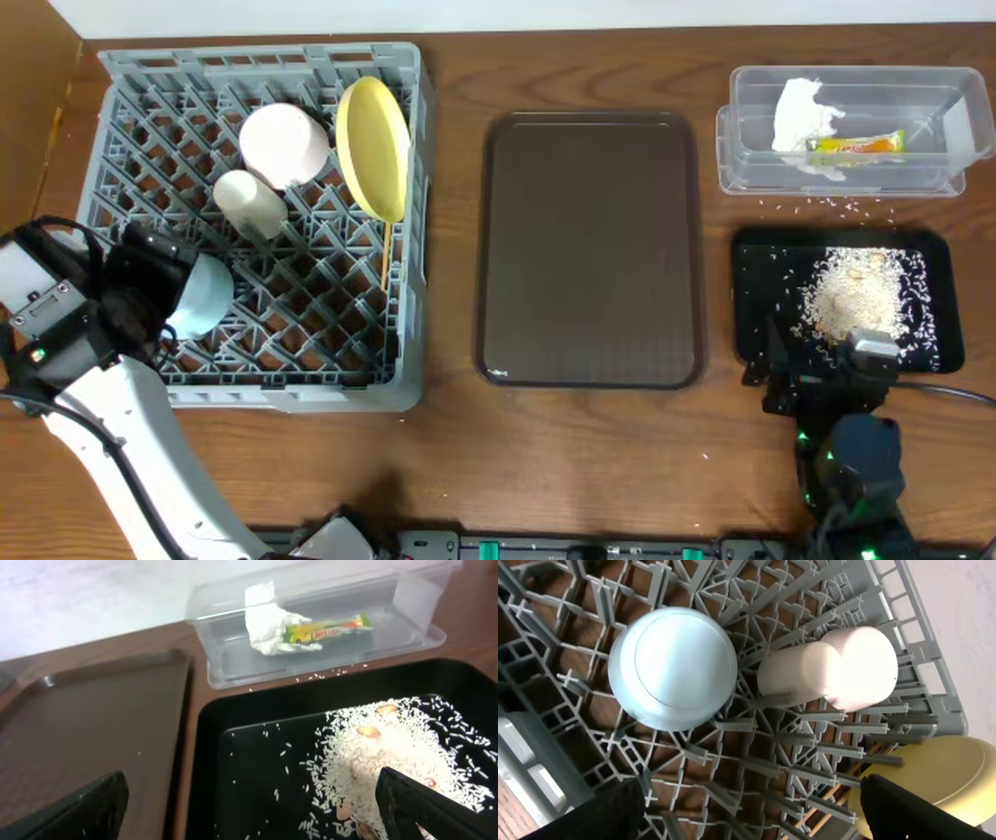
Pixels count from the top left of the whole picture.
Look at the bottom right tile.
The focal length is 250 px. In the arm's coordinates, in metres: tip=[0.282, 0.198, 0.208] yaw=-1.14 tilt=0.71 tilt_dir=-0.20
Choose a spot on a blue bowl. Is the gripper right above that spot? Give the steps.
Blue bowl: pixel (672, 669)
Where the gripper would land: (663, 747)
Error right in the image ≈ -0.008 m (measured parallel to the ground, though from here the point appears right of the landing spot)
Error up in the image ≈ 0.070 m
Image right, in the arm's axes = (cos(yaw), sin(yaw)) = (cos(-1.14), sin(-1.14)) = (0.418, -0.909)
Image up, in the arm's axes = (-sin(yaw), cos(yaw)) = (0.909, 0.418)
Move = error right · image right + error up · image up = -0.008 · (0.418, -0.909) + 0.070 · (0.909, 0.418) = (0.060, 0.037) m
Target = tip + move = (0.282, 0.198) + (0.060, 0.037) = (0.342, 0.235) m
Length of the move = √(0.060² + 0.037²) = 0.070 m
Lined up (within 0.02 m)? 0.070 ≥ 0.02, so no
